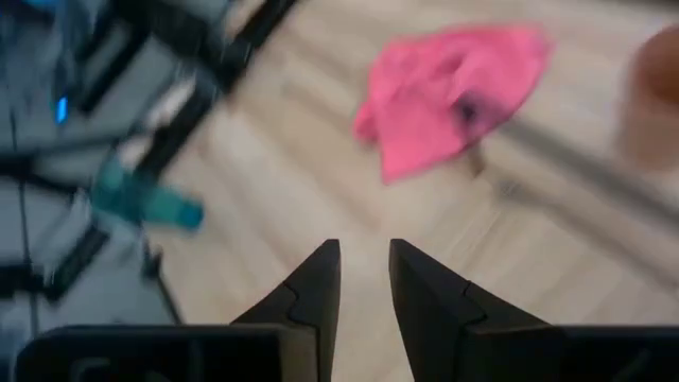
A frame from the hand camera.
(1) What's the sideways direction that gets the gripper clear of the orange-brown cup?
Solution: left
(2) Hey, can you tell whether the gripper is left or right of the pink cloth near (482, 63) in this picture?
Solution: left
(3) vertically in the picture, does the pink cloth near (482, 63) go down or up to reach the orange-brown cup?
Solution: down
